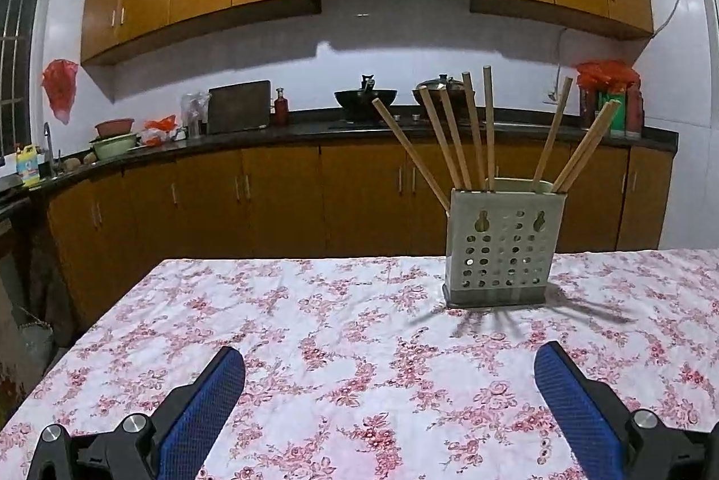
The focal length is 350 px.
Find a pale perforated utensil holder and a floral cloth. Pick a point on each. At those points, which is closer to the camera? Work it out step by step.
Pale perforated utensil holder: pixel (503, 235), depth ≈ 38.1 cm
Floral cloth: pixel (392, 458), depth ≈ 22.1 cm
Comparison: 22.1 < 38.1
Closer: floral cloth
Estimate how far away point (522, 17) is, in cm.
170.5
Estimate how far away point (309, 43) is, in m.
1.79
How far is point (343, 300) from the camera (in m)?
0.43
